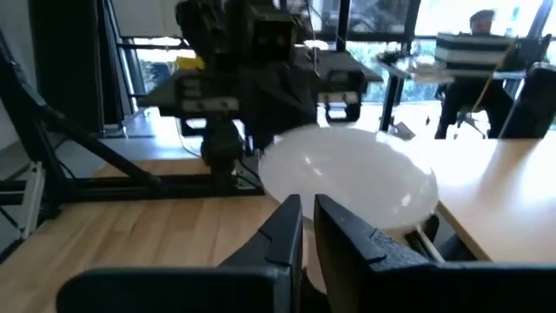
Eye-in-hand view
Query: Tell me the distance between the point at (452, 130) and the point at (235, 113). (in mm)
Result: 2621
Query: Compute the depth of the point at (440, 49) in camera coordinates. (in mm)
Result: 1830
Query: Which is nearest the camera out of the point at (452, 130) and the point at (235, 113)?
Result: point at (235, 113)
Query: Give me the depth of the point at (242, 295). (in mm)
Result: 36
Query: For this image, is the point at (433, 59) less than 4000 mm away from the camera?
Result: yes
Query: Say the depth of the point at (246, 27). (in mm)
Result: 261
